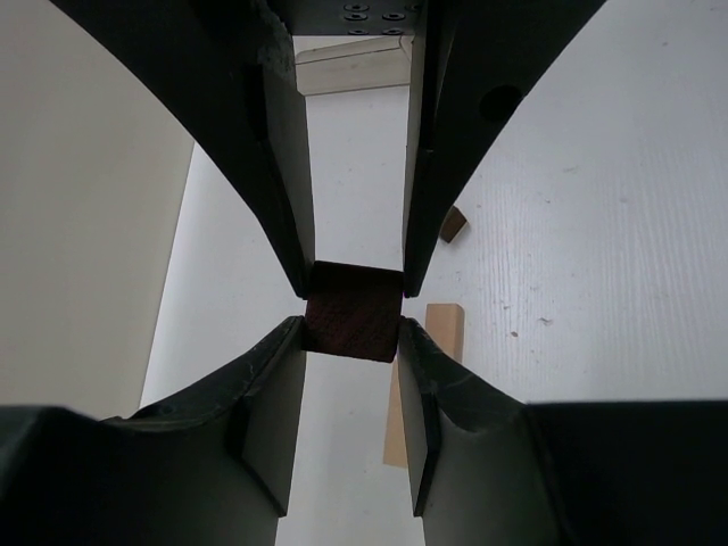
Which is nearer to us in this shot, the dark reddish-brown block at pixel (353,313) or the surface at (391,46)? dark reddish-brown block at pixel (353,313)
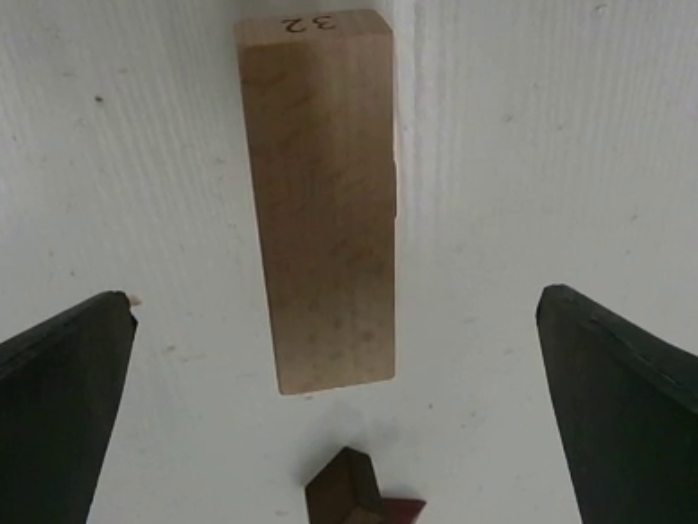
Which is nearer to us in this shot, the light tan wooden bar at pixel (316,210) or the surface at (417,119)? light tan wooden bar at pixel (316,210)
